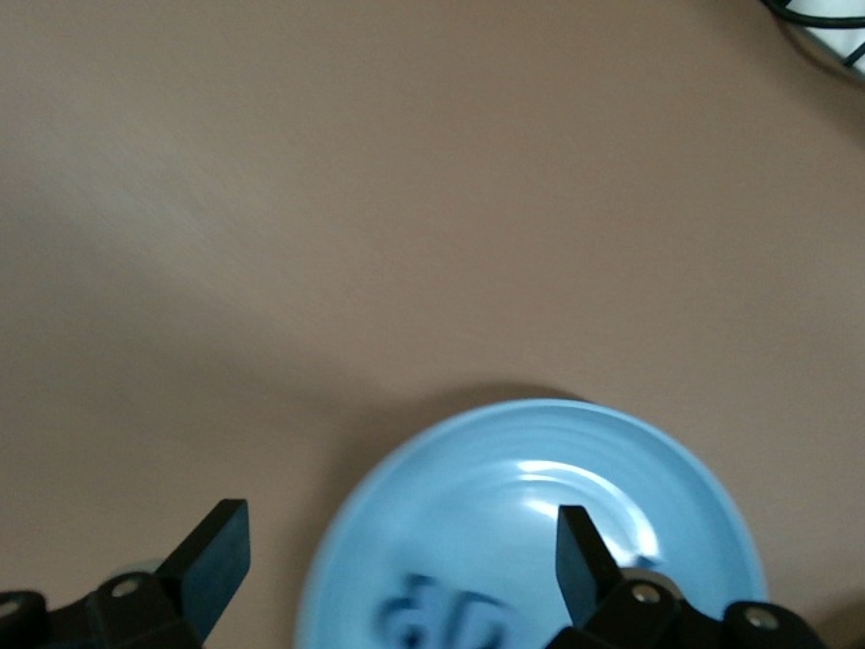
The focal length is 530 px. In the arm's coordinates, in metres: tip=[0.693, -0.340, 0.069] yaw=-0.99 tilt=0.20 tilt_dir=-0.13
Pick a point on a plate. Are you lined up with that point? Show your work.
Plate: pixel (437, 555)
Where the gripper would land: (394, 486)
Gap right in the picture: about 0.020 m
Gap up in the picture: about -0.033 m
Picture right, in the arm's axes = (cos(yaw), sin(yaw)) = (cos(-0.99), sin(-0.99)) = (0.549, -0.836)
Picture up, in the arm's axes = (-sin(yaw), cos(yaw)) = (0.836, 0.549)
Move = gap right * picture right + gap up * picture up = 0.020 * (0.549, -0.836) + (-0.033) * (0.836, 0.549) = (-0.017, -0.035) m
Goal = tip + move = (0.693, -0.340) + (-0.017, -0.035) = (0.676, -0.375) m
Length of the move = sqrt((-0.017)^2 + (-0.035)^2) = 0.039 m
Lined up (within 0.02 m)? 0.039 >= 0.02, so no
